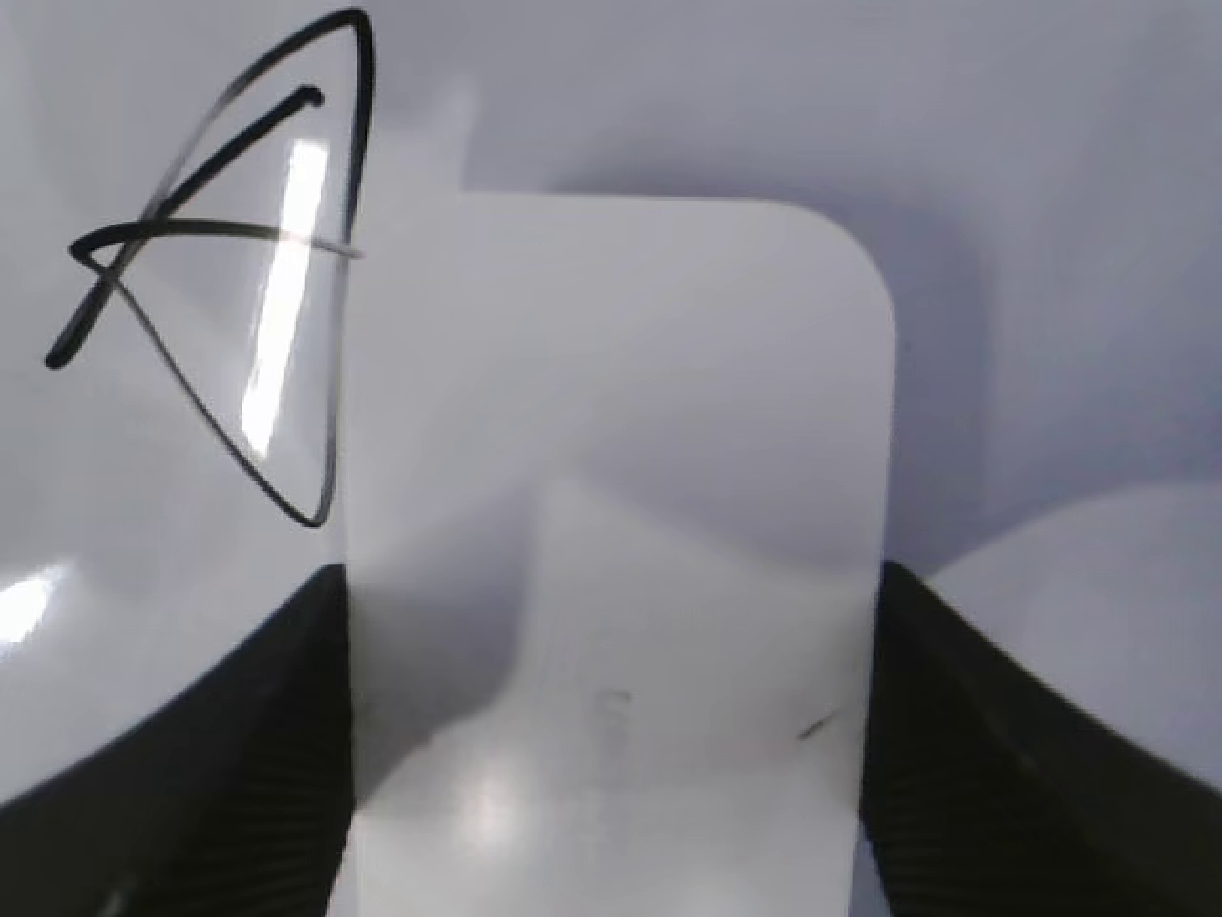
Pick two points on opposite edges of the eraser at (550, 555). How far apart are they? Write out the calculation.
Physical size ≈ 6.3 cm
Edges: (346, 555), (881, 555)
Size in pixels = 881 − 346 = 535 px
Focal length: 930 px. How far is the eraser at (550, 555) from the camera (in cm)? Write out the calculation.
Depth = focal length × physical size / size in pixels = 930 × 6.3 / 535 = 11.0 cm
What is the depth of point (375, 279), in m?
0.11
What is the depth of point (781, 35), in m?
0.13
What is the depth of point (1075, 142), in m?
0.12
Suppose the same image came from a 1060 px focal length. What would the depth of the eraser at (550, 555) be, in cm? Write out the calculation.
Depth = focal length × physical size / size in pixels = 1060 × 6.3 / 535 = 12.5 cm
